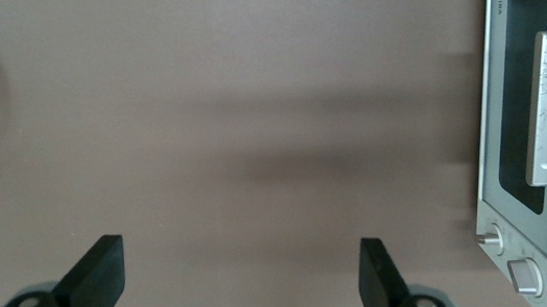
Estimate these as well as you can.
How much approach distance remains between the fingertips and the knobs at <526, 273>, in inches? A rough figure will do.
9

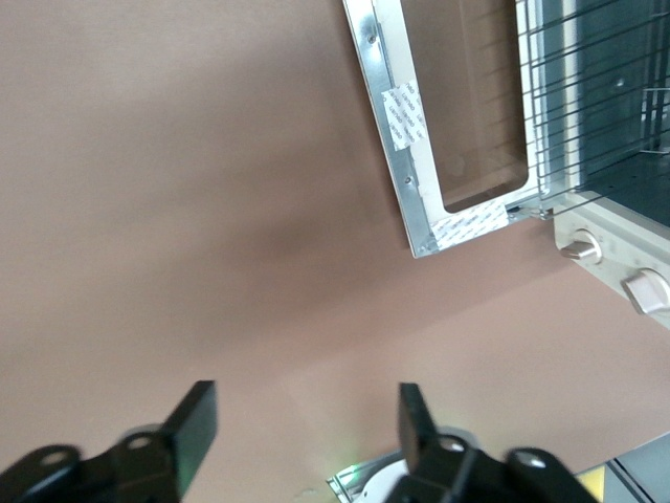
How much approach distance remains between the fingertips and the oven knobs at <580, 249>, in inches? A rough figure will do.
9

